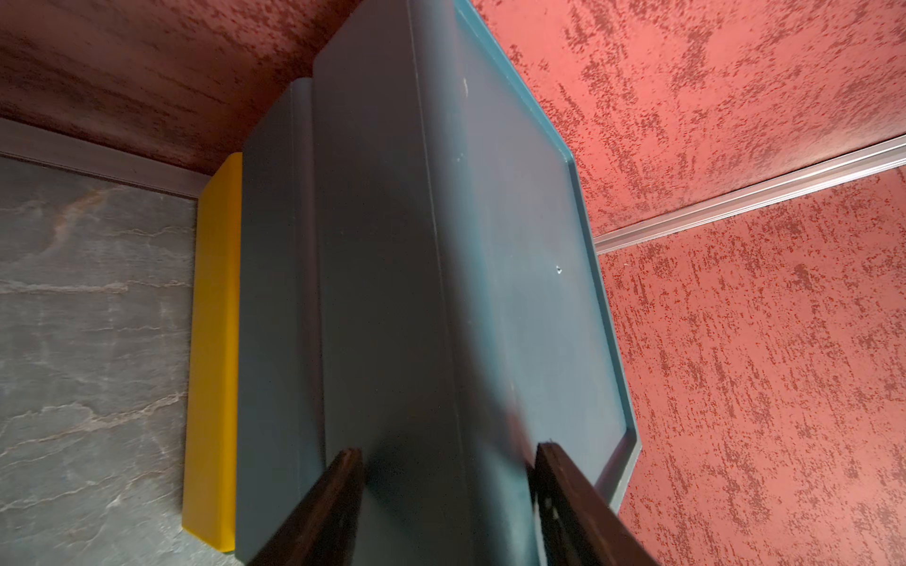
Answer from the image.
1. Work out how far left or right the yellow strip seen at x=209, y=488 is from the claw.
4.8 inches left
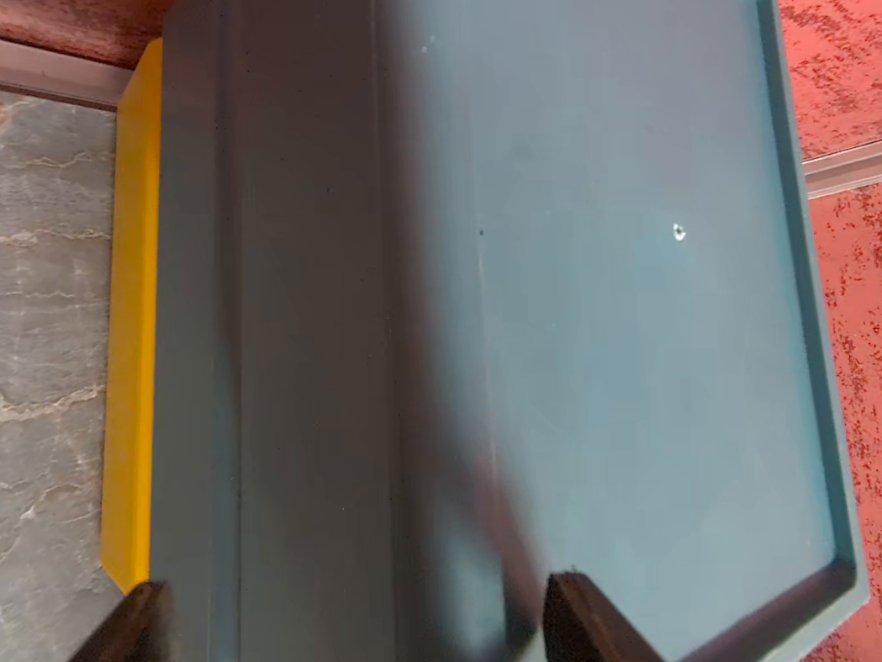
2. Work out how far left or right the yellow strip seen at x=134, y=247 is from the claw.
3.6 inches left
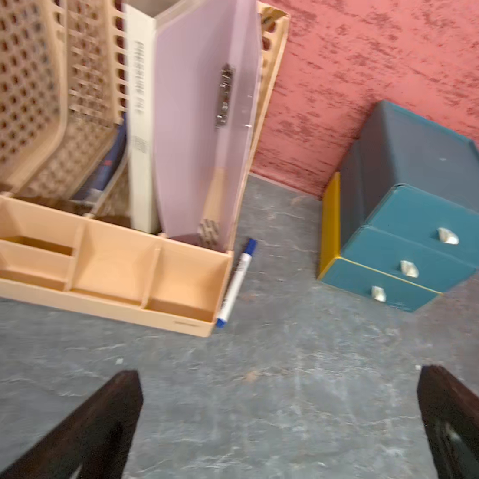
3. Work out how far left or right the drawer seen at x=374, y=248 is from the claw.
5.2 inches right
